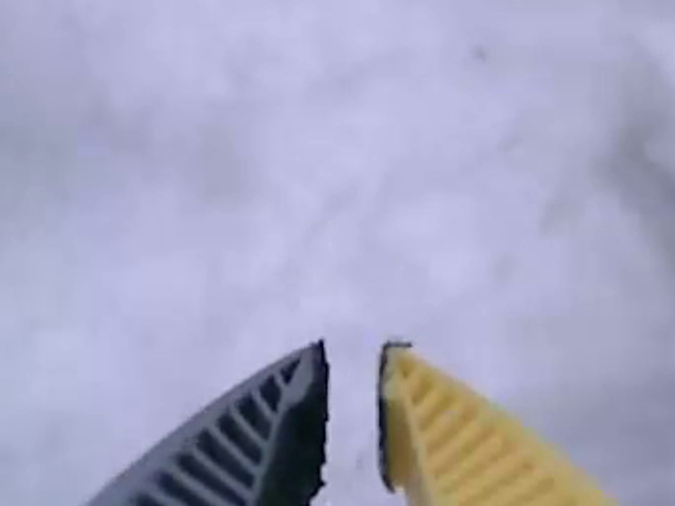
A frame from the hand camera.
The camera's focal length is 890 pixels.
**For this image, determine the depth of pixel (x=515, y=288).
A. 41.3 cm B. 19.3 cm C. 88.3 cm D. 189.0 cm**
B

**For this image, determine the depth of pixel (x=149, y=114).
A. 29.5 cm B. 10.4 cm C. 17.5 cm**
C

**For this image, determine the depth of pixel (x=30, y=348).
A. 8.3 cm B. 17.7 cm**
B

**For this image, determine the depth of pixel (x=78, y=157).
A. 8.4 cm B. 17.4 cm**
B

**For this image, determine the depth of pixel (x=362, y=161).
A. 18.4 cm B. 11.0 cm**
A

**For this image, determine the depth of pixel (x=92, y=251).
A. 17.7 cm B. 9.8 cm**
A

